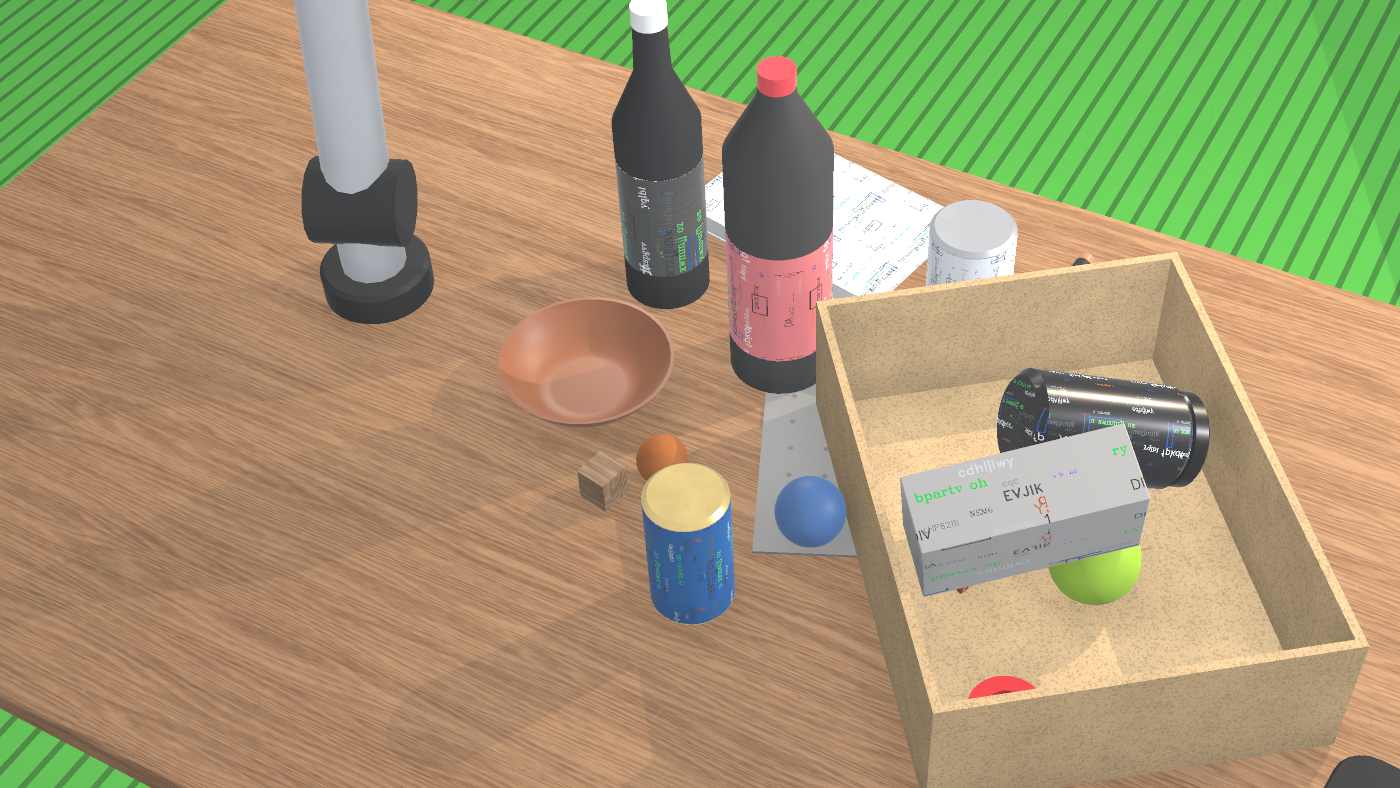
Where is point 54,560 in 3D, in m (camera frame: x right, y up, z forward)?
(-0.522, -0.135, 1.522)

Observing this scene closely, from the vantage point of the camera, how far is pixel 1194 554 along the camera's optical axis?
1471 millimetres

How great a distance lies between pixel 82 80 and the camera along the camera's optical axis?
11.365 feet

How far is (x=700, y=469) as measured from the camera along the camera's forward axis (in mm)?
1398

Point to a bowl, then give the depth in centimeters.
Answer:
[585,361], 164.6 centimeters

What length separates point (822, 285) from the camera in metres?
1.542

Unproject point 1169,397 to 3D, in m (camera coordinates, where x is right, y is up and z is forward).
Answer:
(0.358, -0.003, 1.435)

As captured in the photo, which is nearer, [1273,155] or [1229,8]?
[1273,155]

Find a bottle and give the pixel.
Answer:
(777,232)

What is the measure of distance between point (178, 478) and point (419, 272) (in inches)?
11.08

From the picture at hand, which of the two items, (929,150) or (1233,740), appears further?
(929,150)

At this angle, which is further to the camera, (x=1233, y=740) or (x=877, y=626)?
(x=877, y=626)

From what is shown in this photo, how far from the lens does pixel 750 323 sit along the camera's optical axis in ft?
5.124

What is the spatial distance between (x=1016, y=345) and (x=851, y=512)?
0.220 m

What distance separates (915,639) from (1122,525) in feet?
0.596

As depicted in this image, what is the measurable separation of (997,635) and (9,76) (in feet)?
8.731

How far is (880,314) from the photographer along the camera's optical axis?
5.013ft

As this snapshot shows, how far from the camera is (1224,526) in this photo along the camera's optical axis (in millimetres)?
1489

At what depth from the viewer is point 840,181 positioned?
1.773 metres
